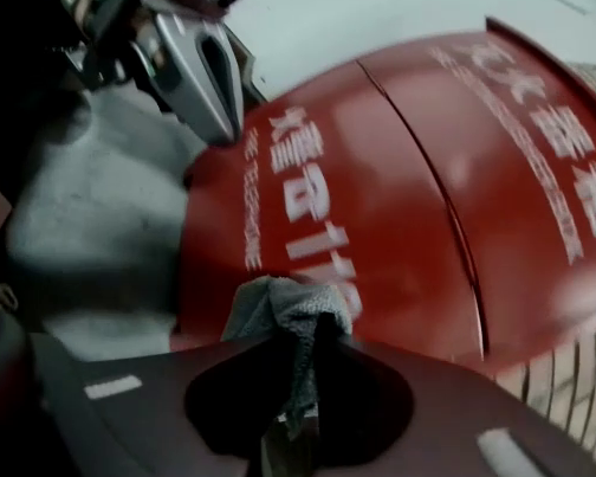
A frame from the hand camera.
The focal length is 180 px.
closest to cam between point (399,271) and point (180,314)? point (399,271)
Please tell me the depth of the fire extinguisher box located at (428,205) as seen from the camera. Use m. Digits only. 0.099
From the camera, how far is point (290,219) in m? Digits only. 0.154
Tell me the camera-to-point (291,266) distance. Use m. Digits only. 0.141
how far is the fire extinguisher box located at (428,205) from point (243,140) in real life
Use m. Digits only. 0.238
